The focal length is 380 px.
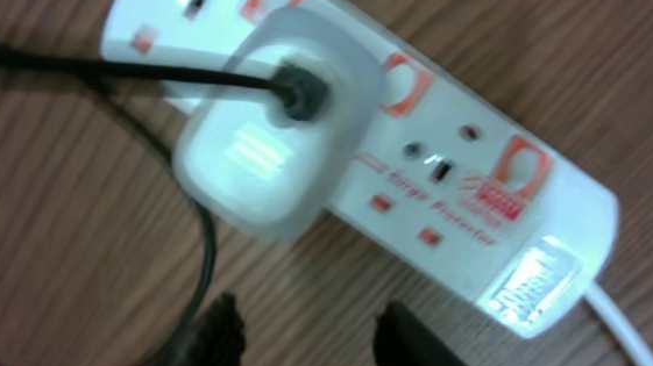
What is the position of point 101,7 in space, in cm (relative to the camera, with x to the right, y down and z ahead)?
(-10.0, -7.8, 16.3)

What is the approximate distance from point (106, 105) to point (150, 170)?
0.035m

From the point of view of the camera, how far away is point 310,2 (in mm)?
138

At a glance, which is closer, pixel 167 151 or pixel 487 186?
pixel 487 186

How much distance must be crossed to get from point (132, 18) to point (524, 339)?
0.214 meters

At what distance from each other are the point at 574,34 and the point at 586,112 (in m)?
0.032

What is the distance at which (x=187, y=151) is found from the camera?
11.7cm

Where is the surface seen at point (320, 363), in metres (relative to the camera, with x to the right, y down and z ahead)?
(-0.003, 0.087, 0.182)

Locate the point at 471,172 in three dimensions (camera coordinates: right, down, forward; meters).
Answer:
(0.053, -0.004, 0.138)

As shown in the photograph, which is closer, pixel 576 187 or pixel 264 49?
pixel 264 49

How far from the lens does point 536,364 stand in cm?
17.6

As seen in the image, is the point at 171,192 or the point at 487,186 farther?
the point at 171,192

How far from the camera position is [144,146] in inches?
6.74

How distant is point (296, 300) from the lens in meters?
0.178

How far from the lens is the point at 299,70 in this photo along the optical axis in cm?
10.3

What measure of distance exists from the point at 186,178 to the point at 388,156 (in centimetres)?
7.0

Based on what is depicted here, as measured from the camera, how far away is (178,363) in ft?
0.200

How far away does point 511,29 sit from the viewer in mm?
155

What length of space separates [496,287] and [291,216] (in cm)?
8.6

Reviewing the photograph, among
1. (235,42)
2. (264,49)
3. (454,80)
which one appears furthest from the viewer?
(454,80)

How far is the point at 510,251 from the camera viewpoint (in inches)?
5.57

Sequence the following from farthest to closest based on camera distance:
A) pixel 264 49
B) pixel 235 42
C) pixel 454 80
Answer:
pixel 454 80, pixel 235 42, pixel 264 49

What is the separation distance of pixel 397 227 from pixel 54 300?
0.575ft
